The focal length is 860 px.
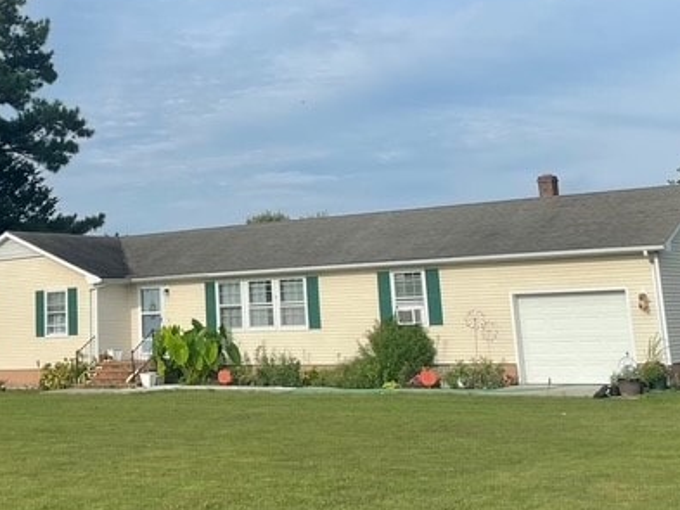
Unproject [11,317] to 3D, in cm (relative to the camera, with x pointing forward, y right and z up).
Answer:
(2528, -984, -187)

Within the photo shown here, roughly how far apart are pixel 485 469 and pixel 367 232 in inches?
601

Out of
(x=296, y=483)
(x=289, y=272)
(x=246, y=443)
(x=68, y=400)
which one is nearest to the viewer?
(x=296, y=483)

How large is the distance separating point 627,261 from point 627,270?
186 mm

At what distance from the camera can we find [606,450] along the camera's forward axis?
32.0 ft

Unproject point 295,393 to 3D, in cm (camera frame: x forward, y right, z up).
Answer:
(1901, -100, -306)

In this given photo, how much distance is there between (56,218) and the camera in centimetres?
3657

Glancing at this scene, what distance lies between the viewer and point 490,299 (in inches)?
794

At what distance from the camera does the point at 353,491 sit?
24.4 feet

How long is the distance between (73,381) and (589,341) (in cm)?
1355

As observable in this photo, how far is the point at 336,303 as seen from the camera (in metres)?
21.9

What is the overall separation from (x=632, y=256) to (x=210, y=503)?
46.2ft

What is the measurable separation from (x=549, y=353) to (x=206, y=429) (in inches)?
385

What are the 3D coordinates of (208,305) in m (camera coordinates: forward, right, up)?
(23.59, -3.63, -1.39)

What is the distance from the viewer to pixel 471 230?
21.8m

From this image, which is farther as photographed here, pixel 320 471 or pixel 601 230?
pixel 601 230

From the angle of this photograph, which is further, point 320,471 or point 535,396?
point 535,396

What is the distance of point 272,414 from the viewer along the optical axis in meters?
14.7

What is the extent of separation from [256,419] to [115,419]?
2.47m

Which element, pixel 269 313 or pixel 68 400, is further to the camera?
pixel 269 313

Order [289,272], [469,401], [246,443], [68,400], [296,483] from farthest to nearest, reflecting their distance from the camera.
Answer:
[289,272]
[68,400]
[469,401]
[246,443]
[296,483]

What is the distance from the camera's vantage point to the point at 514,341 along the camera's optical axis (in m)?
19.8

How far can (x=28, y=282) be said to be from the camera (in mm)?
25052
